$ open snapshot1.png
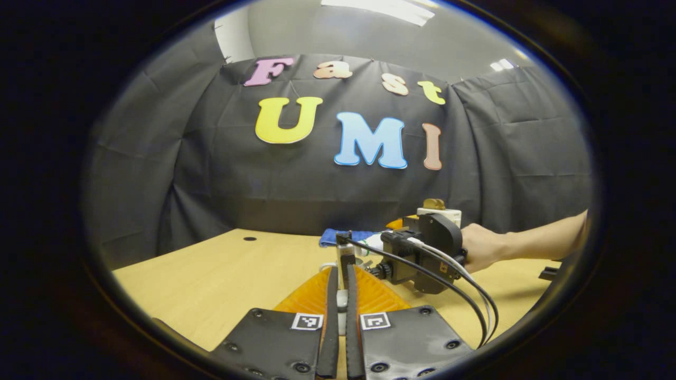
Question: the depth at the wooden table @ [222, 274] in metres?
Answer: around 0.302 metres

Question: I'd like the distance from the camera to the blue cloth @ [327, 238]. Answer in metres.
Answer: around 0.664 metres

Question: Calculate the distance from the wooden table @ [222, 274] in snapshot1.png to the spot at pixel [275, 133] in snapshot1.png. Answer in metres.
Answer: around 0.722 metres

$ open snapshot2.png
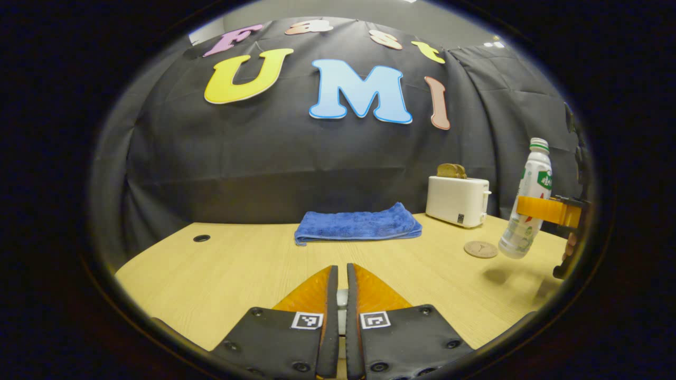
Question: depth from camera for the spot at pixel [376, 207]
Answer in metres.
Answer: around 0.580 metres

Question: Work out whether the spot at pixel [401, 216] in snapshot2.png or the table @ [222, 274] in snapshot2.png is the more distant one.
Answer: the spot at pixel [401, 216] in snapshot2.png

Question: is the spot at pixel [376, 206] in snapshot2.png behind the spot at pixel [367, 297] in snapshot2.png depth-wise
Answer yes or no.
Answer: yes

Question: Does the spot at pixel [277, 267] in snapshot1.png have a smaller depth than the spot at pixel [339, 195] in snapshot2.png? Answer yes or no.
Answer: yes

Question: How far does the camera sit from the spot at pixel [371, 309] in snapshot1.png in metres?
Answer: around 0.068 metres

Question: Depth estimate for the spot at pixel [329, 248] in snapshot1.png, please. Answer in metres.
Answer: around 0.614 metres

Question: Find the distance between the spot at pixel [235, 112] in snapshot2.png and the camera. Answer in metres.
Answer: around 0.422 metres

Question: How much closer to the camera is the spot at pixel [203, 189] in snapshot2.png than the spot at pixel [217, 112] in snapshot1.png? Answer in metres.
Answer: 0.237 metres

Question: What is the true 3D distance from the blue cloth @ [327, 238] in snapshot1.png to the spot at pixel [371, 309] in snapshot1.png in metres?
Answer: around 0.613 metres

